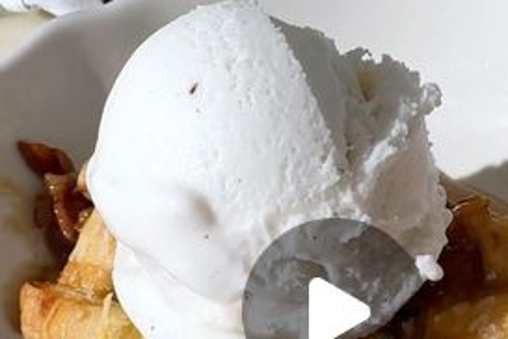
The distance of the surface at <371, 146> from the scoop of vanilla ice cream at <252, 168> is about 2.2 cm.
The distance between the lens and the surface at <341, 92> is 37.2 cm.
Checking the surface at <371, 146> against the surface at <32, 129>, the one with less depth is the surface at <371, 146>.
